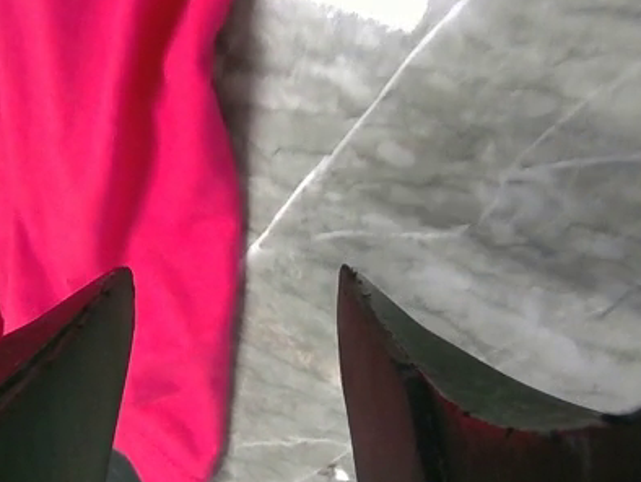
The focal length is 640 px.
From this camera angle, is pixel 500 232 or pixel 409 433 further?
pixel 500 232

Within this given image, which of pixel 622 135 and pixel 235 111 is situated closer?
pixel 622 135

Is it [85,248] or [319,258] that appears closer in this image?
[319,258]

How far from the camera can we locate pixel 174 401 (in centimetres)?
25.0

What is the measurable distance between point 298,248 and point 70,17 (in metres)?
0.09

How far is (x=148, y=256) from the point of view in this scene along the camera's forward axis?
8.40 inches

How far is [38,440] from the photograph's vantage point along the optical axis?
0.08 metres

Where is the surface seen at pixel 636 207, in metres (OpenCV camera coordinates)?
(0.070, -0.008, 0.148)

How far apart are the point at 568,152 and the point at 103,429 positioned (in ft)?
0.38

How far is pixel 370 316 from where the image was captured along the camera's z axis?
11.1 cm

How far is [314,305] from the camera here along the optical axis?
206 millimetres

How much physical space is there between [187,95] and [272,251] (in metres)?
0.06

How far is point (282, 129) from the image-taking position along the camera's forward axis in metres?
0.18

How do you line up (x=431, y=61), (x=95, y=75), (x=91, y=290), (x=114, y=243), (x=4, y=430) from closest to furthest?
(x=4, y=430), (x=91, y=290), (x=431, y=61), (x=95, y=75), (x=114, y=243)

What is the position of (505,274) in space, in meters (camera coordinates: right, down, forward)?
(0.047, 0.008, 0.171)

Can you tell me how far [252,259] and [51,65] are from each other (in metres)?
0.09

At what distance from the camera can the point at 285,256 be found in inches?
7.92

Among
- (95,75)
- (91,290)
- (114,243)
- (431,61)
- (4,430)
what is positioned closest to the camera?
(4,430)

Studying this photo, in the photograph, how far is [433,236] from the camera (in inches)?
6.87

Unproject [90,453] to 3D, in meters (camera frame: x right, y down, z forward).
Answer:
(-0.040, 0.037, 0.109)

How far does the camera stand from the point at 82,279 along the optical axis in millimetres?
230

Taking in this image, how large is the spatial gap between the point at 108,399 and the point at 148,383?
0.13 metres

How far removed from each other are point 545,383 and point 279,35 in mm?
118
